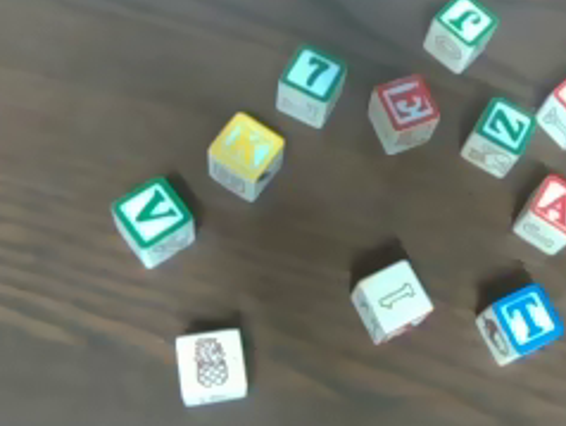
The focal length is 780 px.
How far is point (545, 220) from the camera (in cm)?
42.7
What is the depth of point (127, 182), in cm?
42.3
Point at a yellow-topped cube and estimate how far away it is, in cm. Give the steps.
Location: (248, 146)
Endpoints: (225, 187), (264, 127)
Size in pixels = √((264 - 225)² + (187 - 127)²) = 72 px
Actual size ≈ 3.8 cm
Distance from the camera = focal length · actual size / size in pixels = 780 · 3.8 / 72 = 41.2 cm
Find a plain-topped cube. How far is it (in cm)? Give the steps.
Location: (391, 301)
Endpoints: (360, 317), (421, 286)
Size in pixels = √((421 - 360)² + (317 - 286)²) = 68 px
Actual size ≈ 3.6 cm
Distance from the camera = focal length · actual size / size in pixels = 780 · 3.6 / 68 = 41.3 cm
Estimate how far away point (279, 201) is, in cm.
43.5
